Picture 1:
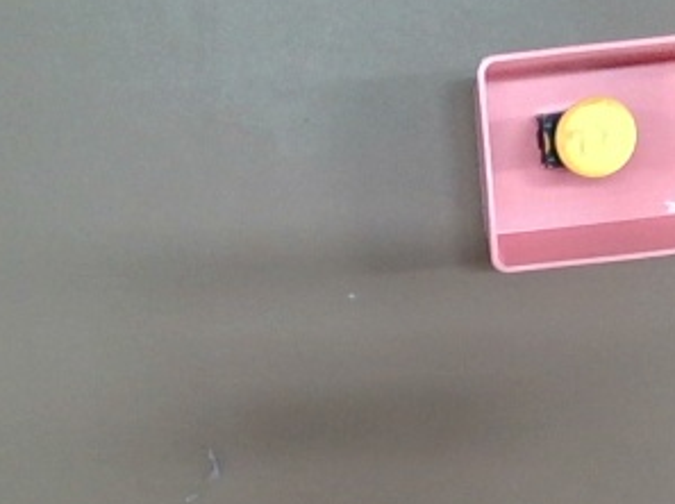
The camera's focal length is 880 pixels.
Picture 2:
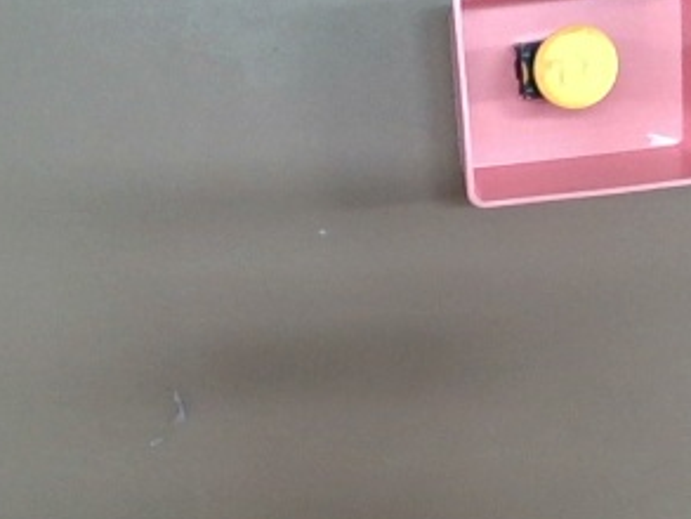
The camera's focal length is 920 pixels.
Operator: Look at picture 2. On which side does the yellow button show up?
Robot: right
